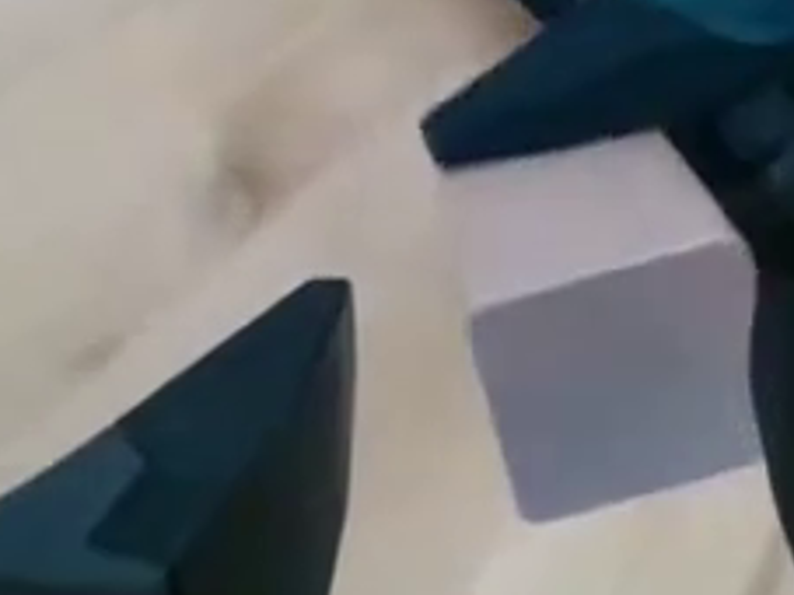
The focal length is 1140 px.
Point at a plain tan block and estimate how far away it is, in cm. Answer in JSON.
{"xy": [603, 253], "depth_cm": 12.7}
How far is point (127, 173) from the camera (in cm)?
40.3
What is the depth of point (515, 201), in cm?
14.2
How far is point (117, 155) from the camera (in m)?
0.403
